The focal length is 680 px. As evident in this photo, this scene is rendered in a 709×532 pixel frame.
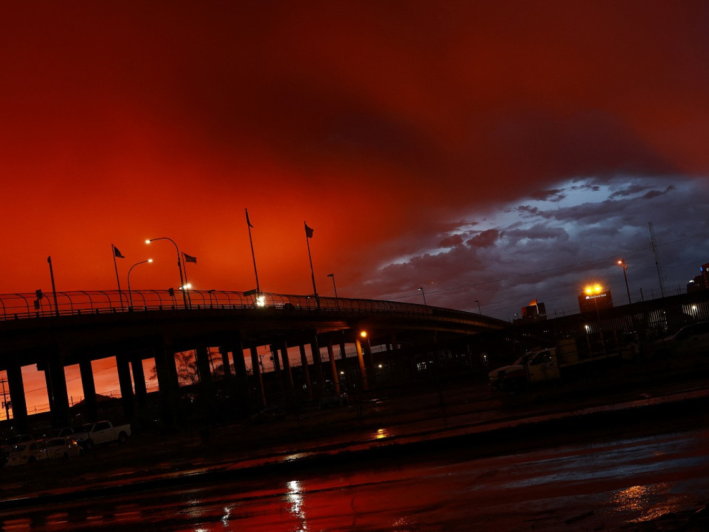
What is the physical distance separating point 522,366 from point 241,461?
16875 mm

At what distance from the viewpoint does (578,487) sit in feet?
32.7

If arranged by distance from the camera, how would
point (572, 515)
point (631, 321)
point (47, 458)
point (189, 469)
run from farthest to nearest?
point (631, 321) > point (47, 458) > point (189, 469) > point (572, 515)

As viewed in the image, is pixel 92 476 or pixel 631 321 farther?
pixel 631 321

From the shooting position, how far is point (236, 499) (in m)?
14.8

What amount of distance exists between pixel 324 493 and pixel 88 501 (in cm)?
903

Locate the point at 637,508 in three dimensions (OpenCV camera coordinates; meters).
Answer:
(3.41, 2.93, 8.23)

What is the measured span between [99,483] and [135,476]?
1.11 meters

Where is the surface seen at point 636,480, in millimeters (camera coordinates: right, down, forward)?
(4056, 3090, 9826)

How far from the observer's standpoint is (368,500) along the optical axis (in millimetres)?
11990

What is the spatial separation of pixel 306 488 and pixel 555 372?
20727mm

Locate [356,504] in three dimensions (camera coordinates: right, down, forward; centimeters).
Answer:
(4, 410, 1174)

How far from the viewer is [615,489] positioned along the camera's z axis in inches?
372

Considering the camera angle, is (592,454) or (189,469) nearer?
(592,454)

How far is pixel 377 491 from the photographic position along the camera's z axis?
1279 centimetres

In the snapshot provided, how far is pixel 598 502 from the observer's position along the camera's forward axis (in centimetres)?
887

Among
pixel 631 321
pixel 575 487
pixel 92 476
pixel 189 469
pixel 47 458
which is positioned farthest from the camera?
pixel 631 321

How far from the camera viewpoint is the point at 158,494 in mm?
18395

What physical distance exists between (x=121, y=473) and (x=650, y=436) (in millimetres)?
18812

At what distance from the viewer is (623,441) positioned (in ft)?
45.4

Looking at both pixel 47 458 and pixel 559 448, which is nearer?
pixel 559 448

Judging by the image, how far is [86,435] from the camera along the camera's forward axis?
46.0 m

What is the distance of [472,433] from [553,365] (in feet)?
53.8
